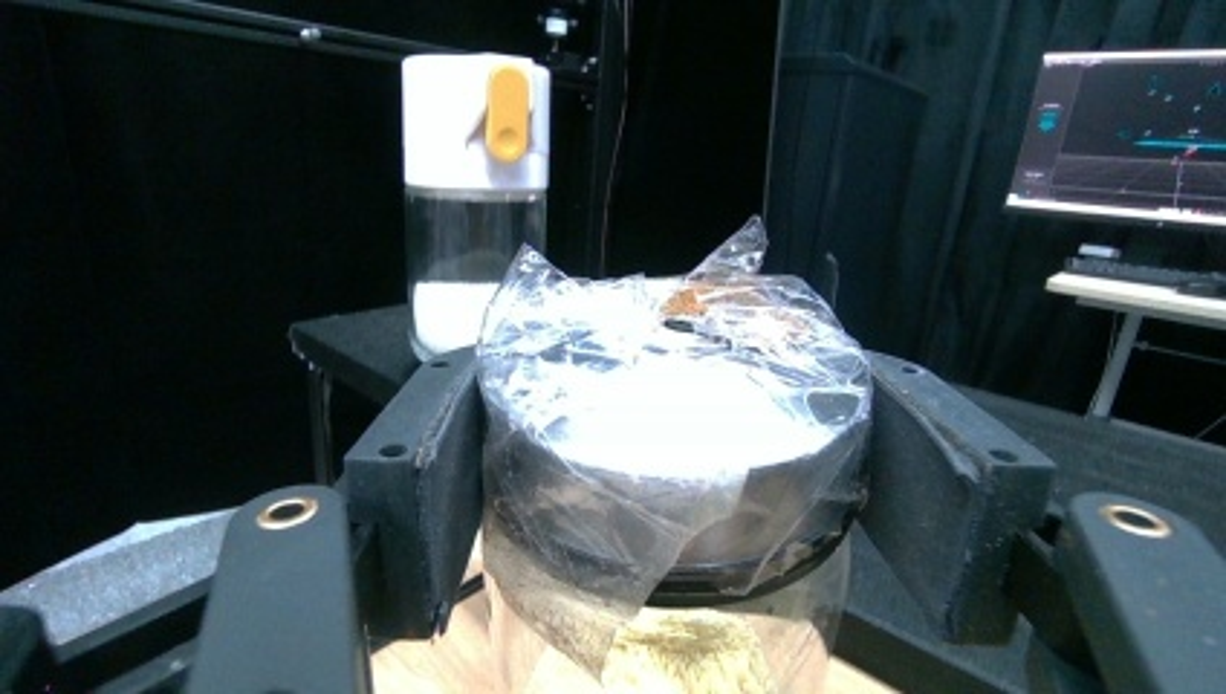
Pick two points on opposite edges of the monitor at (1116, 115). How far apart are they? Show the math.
True span ≈ 36.1 cm
Edge pixels: (1116, 53), (1116, 221)
Span in the image = 221 − 53 = 168 px
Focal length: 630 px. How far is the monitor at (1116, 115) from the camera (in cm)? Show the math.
Depth = focal length × true span ÷ span in the image = 630 × 36.1 ÷ 168 = 135.4 cm
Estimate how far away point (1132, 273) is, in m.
1.293
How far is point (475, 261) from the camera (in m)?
0.255
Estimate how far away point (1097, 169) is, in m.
1.410
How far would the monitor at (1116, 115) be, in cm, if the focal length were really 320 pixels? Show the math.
Depth = focal length × true span ÷ span in the image = 320 × 36.1 ÷ 168 = 68.8 cm
